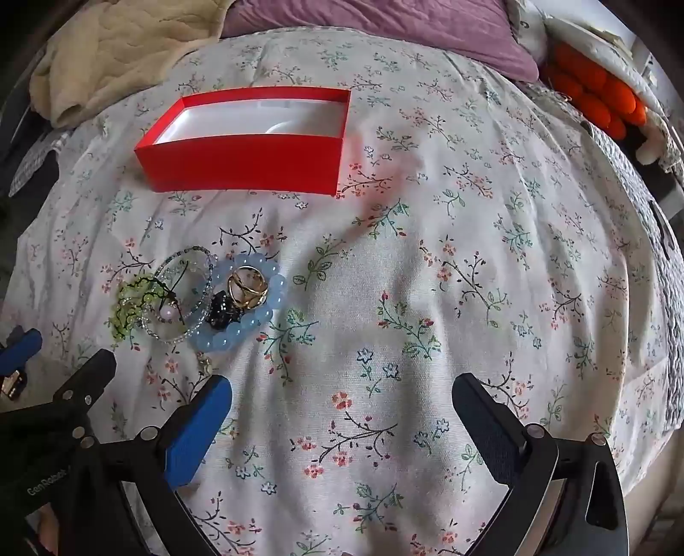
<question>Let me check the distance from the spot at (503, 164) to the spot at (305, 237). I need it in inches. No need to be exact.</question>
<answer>10</answer>
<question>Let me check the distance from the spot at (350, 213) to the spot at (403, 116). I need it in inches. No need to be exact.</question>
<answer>7</answer>
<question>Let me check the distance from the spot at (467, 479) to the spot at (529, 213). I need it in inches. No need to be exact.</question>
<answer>10</answer>
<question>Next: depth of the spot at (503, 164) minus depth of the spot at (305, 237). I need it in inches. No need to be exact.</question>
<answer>2</answer>
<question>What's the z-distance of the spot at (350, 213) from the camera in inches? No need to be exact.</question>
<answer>8</answer>
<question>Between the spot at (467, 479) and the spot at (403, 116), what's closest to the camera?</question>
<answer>spot at (467, 479)</answer>
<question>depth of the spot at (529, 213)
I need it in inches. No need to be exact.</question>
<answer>8</answer>
